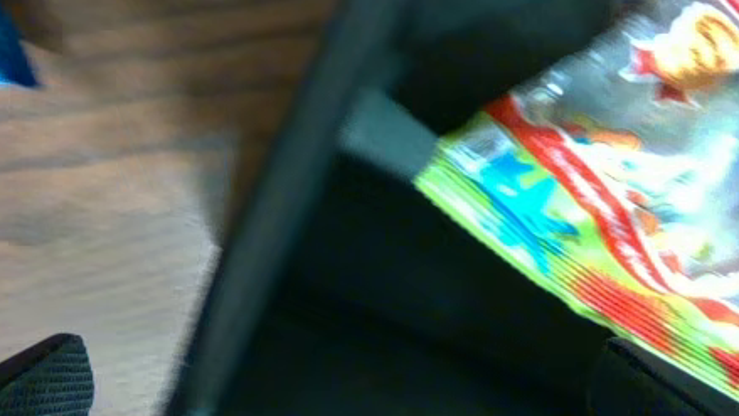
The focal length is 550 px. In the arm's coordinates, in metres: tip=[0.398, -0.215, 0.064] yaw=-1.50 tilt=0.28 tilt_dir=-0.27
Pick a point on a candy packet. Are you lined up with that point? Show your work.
Candy packet: at (659, 177)
Spot straight below the gripper: (309, 240)
Gap right in the image ≈ 0.094 m
Gap up in the image ≈ 0.023 m
Image right, in the arm's axes = (cos(yaw), sin(yaw)) = (cos(-1.50), sin(-1.50)) = (0.071, -0.997)
Image up, in the arm's axes = (-sin(yaw), cos(yaw)) = (0.997, 0.071)
Move = gap right × image right + gap up × image up = 0.094 × (0.071, -0.997) + 0.023 × (0.997, 0.071) = (0.030, -0.092) m
Target = tip + move = (0.398, -0.215) + (0.030, -0.092) = (0.428, -0.307) m
Length of the move = √(0.030² + (-0.092)²) = 0.097 m
Lined up (within 0.02 m)? 0.097 ≥ 0.02, so no
